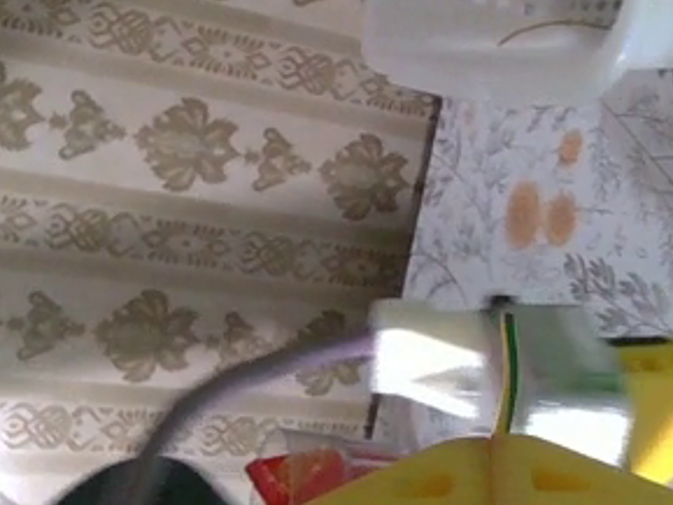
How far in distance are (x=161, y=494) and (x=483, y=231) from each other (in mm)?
359

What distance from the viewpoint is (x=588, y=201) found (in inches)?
17.93

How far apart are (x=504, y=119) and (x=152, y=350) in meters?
0.314

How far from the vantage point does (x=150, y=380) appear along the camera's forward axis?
703 mm

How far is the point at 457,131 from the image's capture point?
61.2cm

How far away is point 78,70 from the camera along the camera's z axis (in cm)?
64.1

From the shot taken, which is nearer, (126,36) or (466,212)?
(466,212)

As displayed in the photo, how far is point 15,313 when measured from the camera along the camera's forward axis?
66.5cm

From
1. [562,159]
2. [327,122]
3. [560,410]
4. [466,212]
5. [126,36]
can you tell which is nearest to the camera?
[560,410]

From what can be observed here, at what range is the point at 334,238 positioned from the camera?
0.720 metres

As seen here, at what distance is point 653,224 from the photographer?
0.404m

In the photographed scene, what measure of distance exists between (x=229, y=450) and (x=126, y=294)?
5.70 inches

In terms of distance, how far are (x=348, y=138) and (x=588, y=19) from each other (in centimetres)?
27.7

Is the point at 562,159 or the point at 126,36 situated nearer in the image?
the point at 562,159

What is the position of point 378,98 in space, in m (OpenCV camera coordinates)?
(0.033, -0.120, 0.706)

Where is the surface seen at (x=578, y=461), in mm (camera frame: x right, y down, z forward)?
(22, 19, 83)

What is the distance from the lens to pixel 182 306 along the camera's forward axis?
698 millimetres

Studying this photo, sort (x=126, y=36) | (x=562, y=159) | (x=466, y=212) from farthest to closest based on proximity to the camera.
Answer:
1. (x=126, y=36)
2. (x=466, y=212)
3. (x=562, y=159)

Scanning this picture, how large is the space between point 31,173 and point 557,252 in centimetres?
36.8

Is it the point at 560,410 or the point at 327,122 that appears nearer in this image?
the point at 560,410

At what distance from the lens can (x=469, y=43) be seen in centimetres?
48.5

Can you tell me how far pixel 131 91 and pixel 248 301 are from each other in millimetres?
176

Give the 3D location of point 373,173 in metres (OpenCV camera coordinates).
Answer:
(0.030, -0.063, 0.719)
